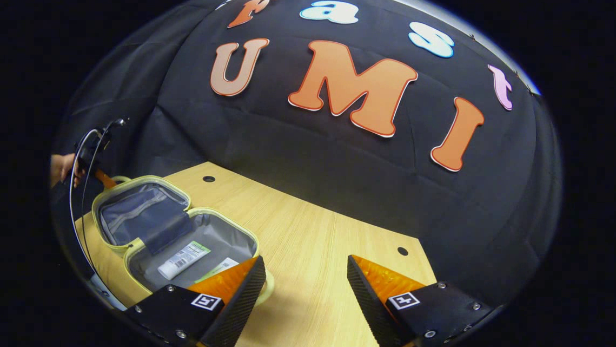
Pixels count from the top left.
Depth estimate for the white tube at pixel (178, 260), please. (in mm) Approx. 232 mm.
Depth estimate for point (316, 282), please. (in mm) Approx. 346 mm.
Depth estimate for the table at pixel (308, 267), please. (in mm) Approx. 392 mm.
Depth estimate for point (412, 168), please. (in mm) Approx. 531 mm.
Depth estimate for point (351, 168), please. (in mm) Approx. 601 mm.
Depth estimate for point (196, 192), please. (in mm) Approx. 541 mm.
